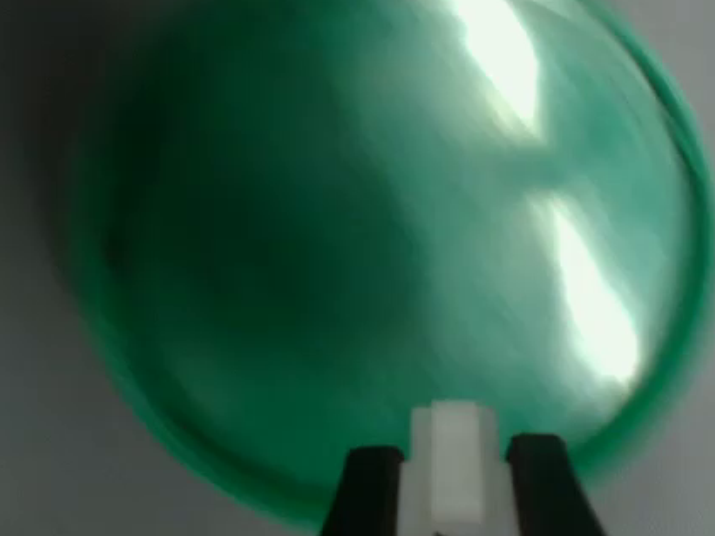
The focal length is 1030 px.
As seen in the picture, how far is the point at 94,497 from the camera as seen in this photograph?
0.539 feet

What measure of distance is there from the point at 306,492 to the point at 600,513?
4.9cm

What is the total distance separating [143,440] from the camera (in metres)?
0.16

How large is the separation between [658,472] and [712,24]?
2.86 inches

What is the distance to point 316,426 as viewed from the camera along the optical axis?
0.514 ft

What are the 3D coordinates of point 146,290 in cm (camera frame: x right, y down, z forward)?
(-3.0, 0.3, 14.8)

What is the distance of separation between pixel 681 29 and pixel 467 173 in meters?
0.04

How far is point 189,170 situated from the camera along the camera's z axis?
5.55 inches

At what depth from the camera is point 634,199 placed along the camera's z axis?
0.14 meters

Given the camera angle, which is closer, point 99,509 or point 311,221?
point 311,221

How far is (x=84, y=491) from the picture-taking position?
0.537 ft

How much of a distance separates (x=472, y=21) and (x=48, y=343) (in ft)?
0.25

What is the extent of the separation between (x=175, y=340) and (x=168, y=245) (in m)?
0.01

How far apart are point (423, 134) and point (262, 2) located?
0.03 meters

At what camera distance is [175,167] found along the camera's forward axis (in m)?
0.14

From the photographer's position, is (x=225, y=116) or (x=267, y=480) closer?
(x=225, y=116)

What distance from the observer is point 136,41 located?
13.5 cm

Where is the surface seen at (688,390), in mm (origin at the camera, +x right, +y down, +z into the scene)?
(52, 19, 161)

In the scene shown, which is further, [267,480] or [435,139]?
[267,480]

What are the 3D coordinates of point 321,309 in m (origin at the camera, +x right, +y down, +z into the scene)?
(-0.005, 0.006, 0.149)

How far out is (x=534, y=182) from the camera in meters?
0.14
